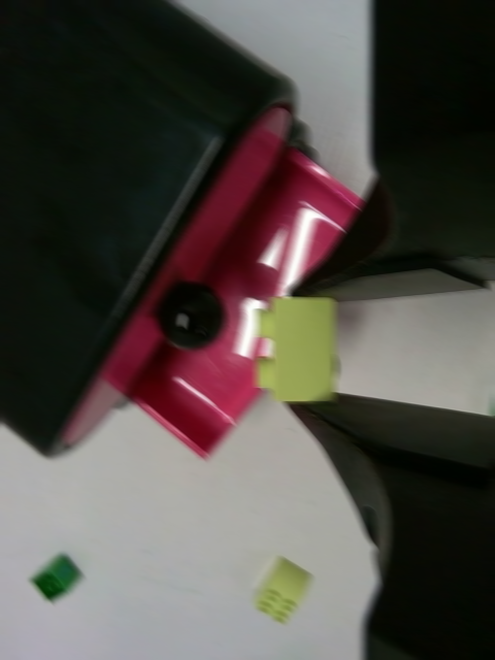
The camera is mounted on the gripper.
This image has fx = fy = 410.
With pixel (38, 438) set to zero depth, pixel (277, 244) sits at 7 centimeters.
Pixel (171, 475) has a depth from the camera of 38 centimeters.
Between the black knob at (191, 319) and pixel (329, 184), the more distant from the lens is pixel (329, 184).
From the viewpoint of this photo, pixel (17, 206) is 15 centimeters away.
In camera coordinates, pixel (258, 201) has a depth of 23 centimeters.
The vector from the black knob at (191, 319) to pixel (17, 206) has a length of 8 centimeters.
